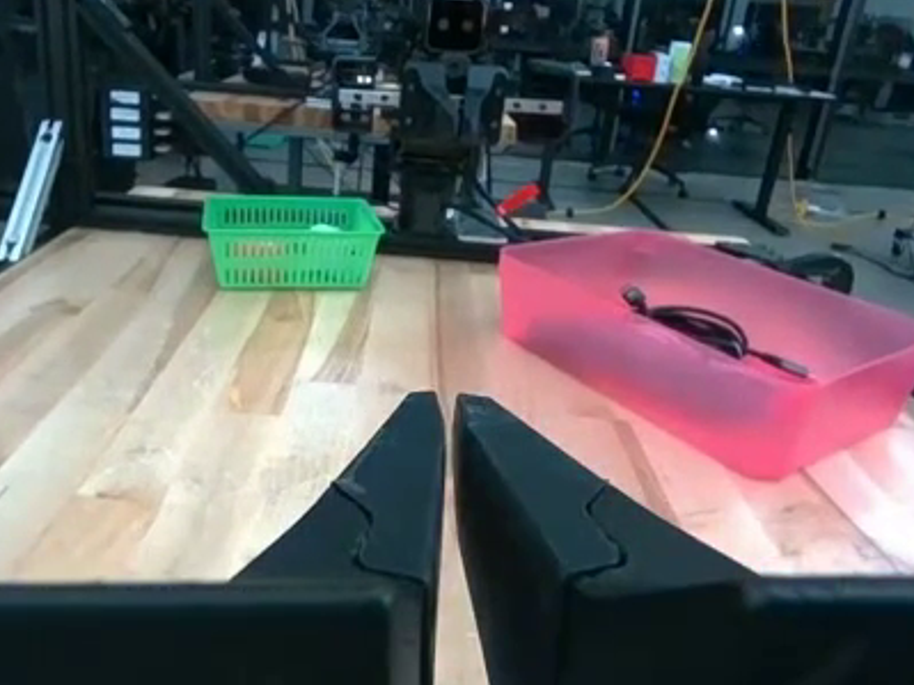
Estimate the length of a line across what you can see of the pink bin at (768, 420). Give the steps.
Actual span ≈ 27.1 cm
Edges: (500, 281), (893, 419)
Span in pixels = √((893 − 500)² + (419 − 281)²) = 417 px
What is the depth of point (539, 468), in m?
0.079
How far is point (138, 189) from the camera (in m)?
0.855
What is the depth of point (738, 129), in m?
4.513
